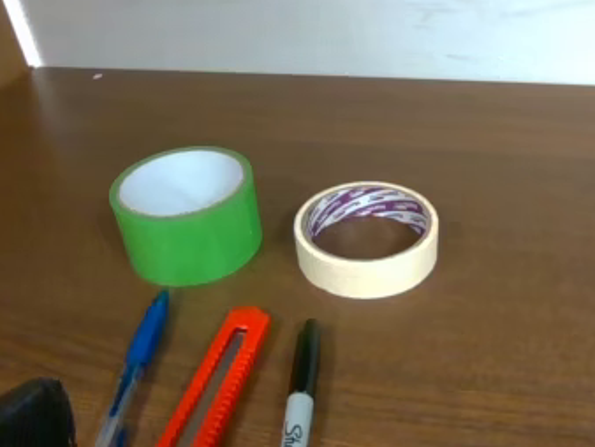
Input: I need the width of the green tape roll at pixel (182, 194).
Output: 8.3 cm
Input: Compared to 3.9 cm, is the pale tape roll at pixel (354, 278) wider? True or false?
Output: True
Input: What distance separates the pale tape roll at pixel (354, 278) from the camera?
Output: 32.9 cm
